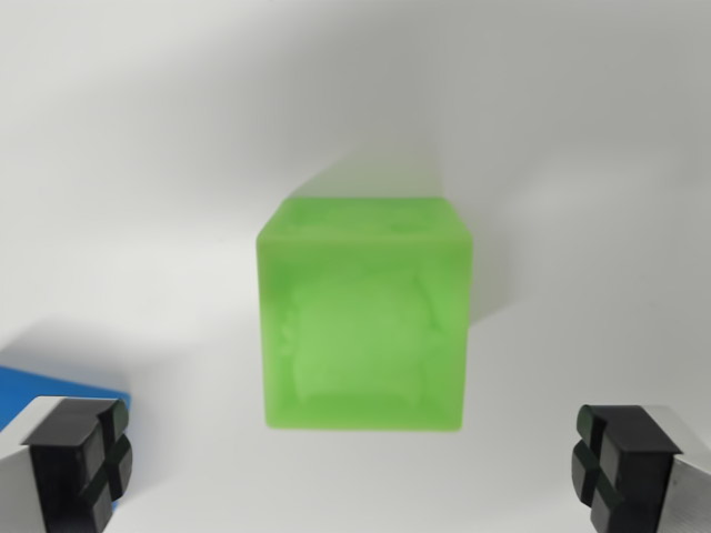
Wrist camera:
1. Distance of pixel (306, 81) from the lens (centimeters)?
18 centimeters
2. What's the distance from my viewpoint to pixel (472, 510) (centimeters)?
22 centimeters
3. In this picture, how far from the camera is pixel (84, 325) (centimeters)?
20 centimeters
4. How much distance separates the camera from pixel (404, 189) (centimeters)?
18 centimeters
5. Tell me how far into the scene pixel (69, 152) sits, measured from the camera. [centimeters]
18 centimeters
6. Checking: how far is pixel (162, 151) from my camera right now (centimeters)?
18 centimeters
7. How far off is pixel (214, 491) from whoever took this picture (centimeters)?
22 centimeters
